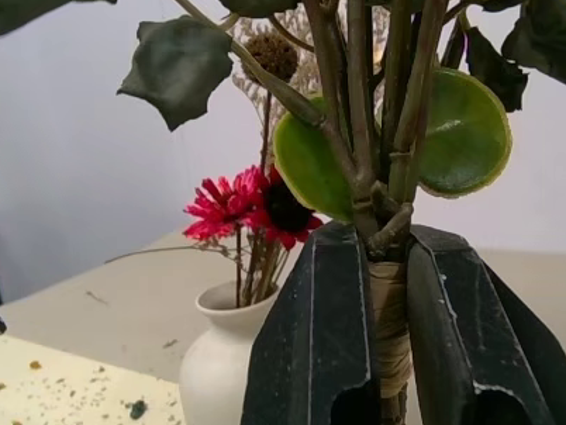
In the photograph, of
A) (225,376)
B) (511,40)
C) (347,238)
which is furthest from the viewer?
(225,376)

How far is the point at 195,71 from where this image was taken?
11.1cm

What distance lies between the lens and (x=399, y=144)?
0.097m

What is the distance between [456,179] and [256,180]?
7.50 inches

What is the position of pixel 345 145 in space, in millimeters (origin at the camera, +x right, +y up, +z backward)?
(12, 12, -101)

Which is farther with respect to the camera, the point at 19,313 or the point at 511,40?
the point at 19,313

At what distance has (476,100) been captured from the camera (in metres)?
0.101

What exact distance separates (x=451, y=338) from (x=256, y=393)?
0.023 m

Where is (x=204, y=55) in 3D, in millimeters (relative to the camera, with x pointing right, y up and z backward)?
(-15, 32, -112)

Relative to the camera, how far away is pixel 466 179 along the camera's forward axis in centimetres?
10.0

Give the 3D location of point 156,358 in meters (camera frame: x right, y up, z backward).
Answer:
(-0.116, -0.136, -0.540)

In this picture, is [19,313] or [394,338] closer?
[394,338]

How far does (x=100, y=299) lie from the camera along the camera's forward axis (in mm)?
711

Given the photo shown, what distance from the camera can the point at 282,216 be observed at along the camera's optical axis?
11.05 inches

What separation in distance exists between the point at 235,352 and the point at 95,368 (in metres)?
0.300

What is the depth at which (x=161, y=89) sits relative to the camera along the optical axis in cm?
11.0

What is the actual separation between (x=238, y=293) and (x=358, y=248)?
231 millimetres

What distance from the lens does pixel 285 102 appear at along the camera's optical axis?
11.0 cm

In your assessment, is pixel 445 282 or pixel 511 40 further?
pixel 511 40

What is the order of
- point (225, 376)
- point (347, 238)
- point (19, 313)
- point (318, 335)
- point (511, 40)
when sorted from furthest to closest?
point (19, 313) → point (225, 376) → point (511, 40) → point (347, 238) → point (318, 335)

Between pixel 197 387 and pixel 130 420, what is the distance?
0.593 ft

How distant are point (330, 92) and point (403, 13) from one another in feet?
0.062

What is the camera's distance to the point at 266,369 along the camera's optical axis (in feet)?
0.218
